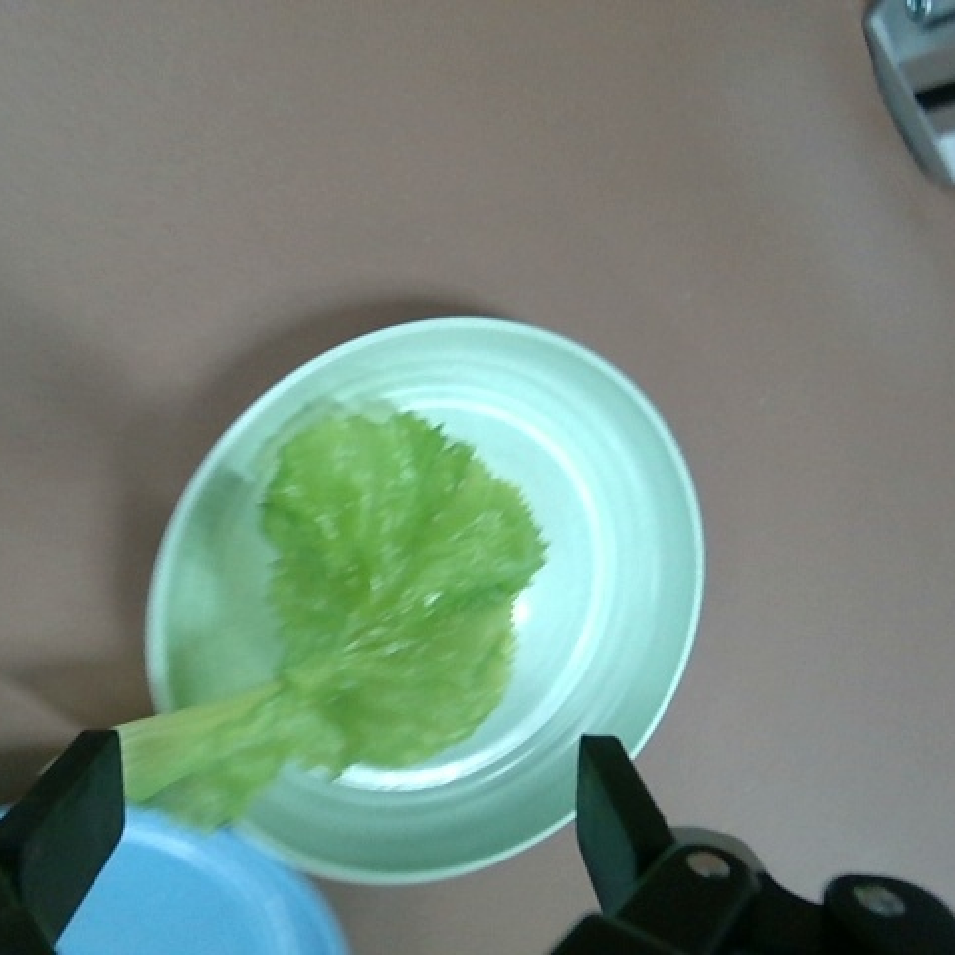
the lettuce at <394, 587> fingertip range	9 cm
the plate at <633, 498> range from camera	28 cm
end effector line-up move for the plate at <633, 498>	right by 9 cm and up by 5 cm
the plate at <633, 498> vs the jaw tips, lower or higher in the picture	higher
